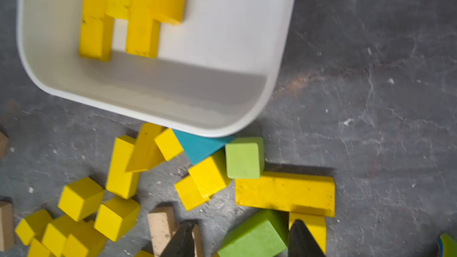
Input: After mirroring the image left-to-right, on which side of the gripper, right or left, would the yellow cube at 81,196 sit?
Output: right
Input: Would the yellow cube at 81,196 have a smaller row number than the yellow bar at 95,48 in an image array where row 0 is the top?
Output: no
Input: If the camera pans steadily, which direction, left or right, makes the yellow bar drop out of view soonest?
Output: right
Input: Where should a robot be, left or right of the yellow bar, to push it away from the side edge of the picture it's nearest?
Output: left
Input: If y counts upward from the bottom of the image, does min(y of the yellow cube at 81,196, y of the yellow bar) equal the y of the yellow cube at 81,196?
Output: yes
